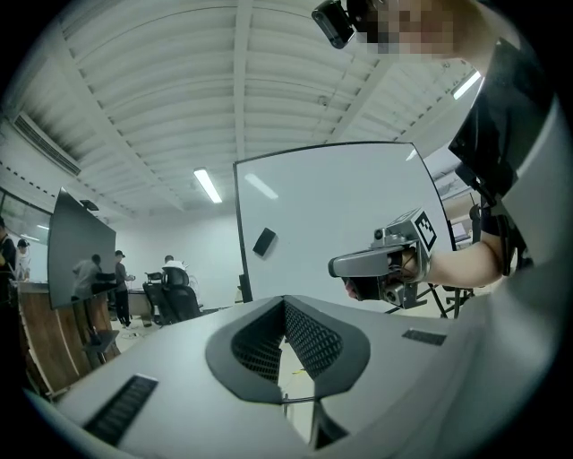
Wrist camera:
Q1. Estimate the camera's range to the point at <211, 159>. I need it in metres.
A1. The camera is 2.06m from the point at <211, 159>.

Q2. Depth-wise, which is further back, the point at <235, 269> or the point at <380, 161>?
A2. the point at <235, 269>

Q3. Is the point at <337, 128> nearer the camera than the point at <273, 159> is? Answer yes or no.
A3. no

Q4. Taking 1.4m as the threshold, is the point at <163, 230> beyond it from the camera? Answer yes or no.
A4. yes

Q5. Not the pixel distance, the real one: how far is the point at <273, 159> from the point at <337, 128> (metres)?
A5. About 1.91m.

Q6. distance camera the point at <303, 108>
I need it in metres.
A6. Close to 1.46m.

